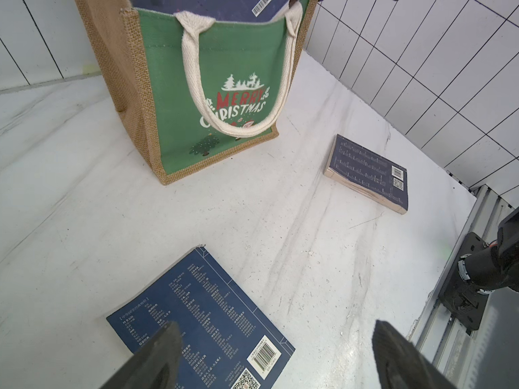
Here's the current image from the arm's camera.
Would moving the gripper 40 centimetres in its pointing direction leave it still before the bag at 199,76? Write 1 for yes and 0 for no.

0

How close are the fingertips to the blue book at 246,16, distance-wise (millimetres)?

Something like 275 millimetres.

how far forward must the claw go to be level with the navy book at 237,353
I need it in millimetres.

103 millimetres forward.

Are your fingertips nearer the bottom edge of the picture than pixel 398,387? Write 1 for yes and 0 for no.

0.

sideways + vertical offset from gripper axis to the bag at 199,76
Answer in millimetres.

It's 75 millimetres left and 91 millimetres up.

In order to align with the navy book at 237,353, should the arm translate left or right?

The navy book at 237,353? left.

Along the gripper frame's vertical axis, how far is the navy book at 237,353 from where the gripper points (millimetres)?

It's 181 millimetres down.

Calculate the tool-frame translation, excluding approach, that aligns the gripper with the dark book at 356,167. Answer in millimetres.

You'd move 178 millimetres right and 66 millimetres down.

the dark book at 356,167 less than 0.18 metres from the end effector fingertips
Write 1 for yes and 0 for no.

0

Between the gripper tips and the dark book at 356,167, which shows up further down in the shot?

In the shot, the gripper tips appear further down.

